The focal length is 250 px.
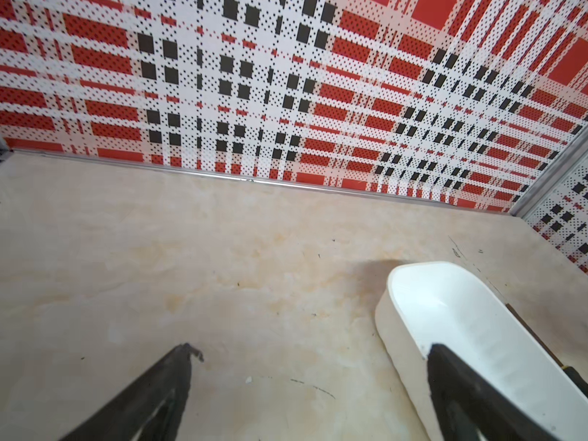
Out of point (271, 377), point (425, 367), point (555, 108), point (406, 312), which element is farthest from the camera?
point (555, 108)

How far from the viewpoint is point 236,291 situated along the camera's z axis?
1.002 feet

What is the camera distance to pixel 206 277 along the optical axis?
31.1 cm

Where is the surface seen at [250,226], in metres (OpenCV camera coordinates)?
(-0.067, 0.009, 0.395)

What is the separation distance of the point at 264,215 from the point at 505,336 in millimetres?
366

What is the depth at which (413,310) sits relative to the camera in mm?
335

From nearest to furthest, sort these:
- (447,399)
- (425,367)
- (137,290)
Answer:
(447,399), (425,367), (137,290)

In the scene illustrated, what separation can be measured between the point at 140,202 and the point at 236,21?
0.939 ft

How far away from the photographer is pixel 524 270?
0.48 m

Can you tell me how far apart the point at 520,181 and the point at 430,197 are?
270 mm

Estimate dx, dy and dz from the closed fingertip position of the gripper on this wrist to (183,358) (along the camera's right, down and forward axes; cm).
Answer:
(-4.5, -0.2, 0.0)

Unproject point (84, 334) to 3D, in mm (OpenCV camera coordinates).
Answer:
(-193, 98, 240)

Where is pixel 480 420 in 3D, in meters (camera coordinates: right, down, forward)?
(0.049, 0.049, 0.063)

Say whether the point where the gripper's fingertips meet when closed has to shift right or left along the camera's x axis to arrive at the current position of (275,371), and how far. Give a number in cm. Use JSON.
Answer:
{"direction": "left", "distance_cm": 2.3}

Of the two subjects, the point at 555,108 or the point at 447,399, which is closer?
the point at 447,399

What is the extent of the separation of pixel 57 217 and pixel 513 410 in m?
0.45

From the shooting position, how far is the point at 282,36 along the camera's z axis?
15.05 inches

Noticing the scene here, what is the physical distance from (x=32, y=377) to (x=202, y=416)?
5.38 inches

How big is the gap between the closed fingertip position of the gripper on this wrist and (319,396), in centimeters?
18.3

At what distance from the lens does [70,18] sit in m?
0.33

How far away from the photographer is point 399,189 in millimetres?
607

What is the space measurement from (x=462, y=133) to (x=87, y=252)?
703 millimetres

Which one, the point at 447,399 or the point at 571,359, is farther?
the point at 571,359

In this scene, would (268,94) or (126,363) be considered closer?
(126,363)

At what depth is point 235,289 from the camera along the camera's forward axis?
307mm

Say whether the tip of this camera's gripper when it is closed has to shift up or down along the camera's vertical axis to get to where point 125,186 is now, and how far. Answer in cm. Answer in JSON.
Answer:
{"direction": "up", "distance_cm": 10.0}

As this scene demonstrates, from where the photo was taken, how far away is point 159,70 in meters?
0.38
